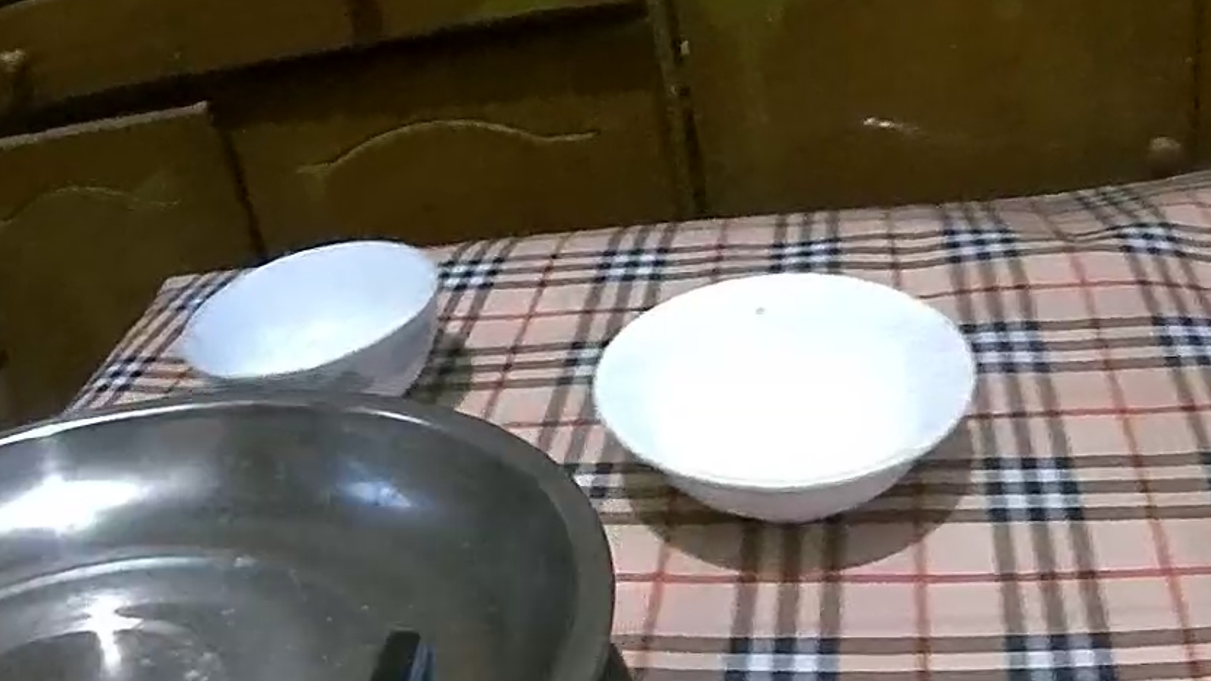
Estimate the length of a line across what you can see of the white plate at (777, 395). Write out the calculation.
True size ≈ 15.0 cm
Edges: (595, 397), (970, 397)
Size in pixels = 970 - 595 = 375 px
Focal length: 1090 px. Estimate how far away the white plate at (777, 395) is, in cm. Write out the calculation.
Distance from the camera = focal length × true size / size in pixels = 1090 × 15.0 / 375 = 43.6 cm
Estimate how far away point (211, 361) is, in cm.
52.6
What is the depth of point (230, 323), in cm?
55.6
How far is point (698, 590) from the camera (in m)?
0.408
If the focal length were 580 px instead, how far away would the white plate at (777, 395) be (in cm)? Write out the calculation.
Distance from the camera = focal length × true size / size in pixels = 580 × 15.0 / 375 = 23.2 cm
